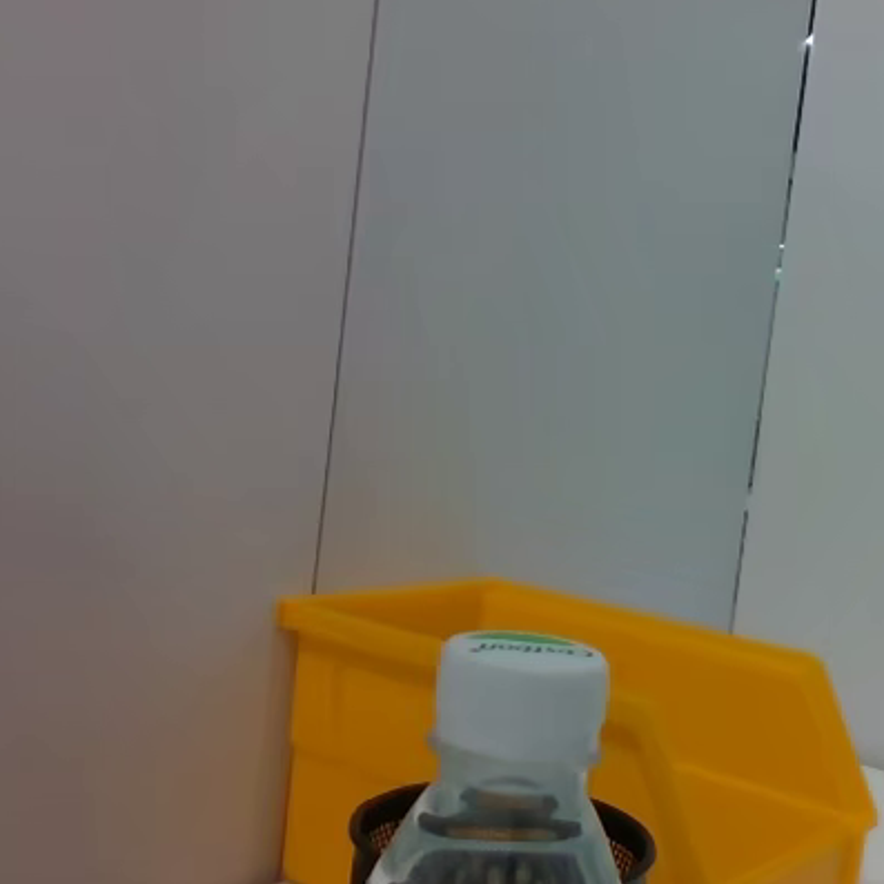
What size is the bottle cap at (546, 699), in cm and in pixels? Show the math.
True size ≈ 3.1 cm
Edges: (436, 689), (607, 705)
Size in pixels = sqrt((607 - 436)^2 + (705 - 689)^2) = 172 px
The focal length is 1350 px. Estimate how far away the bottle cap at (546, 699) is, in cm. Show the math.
Depth = focal length * true size / size in pixels = 1350 * 3.1 / 172 = 24.3 cm
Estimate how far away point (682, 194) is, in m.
0.786
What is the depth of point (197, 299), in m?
0.495
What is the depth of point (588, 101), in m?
0.693
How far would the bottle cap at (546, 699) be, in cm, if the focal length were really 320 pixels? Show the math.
Depth = focal length * true size / size in pixels = 320 * 3.1 / 172 = 5.8 cm
